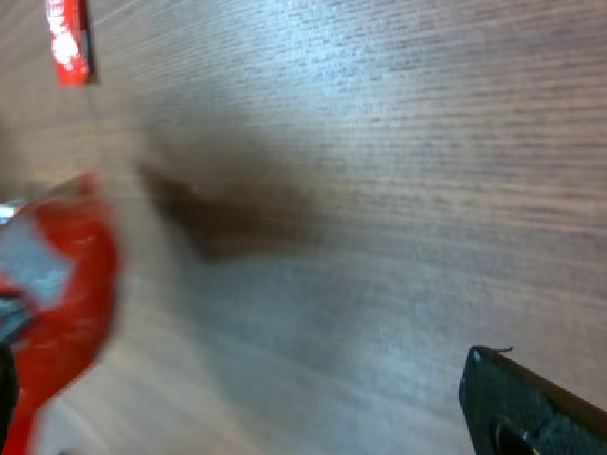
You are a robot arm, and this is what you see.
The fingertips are ten centimetres off the tabletop.
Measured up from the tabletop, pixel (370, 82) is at zero centimetres.
